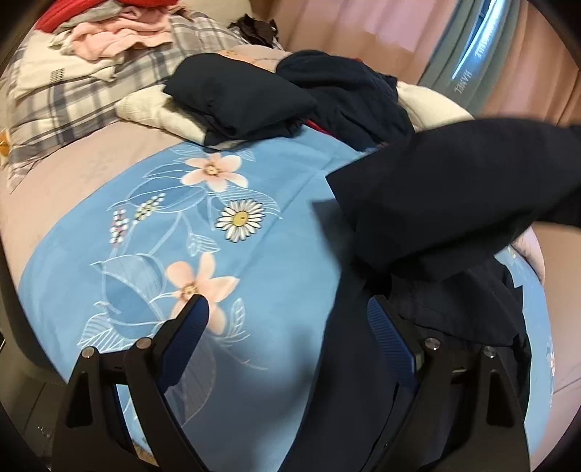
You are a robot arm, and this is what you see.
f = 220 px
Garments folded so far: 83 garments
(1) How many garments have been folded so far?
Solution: So far, 83 garments have been folded.
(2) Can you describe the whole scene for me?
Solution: Dark garments are spread out and piled on a blue surface with a floral print, and one dark piece of fabric is raised on the right. More fabrics, including a plaid one and some pink and cream ones, are heaped towards the back. Two black gripper fingers reach in from the bottom edge.
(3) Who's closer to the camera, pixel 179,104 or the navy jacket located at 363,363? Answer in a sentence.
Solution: Between pixel 179,104 and the navy jacket located at 363,363, the lens is nearest to the navy jacket located at 363,363.
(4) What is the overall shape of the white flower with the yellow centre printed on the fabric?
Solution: It is roughly round, with petals spreading out from the middle.
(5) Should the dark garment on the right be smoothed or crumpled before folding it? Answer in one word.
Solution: Smoothed
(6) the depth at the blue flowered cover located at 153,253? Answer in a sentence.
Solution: Seen from the camera, the blue flowered cover located at 153,253 lies at a depth of 0.207 meters.
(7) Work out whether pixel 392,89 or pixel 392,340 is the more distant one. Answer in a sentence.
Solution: Of pixel 392,89 and pixel 392,340, the more distant from the viewpoint is pixel 392,89.
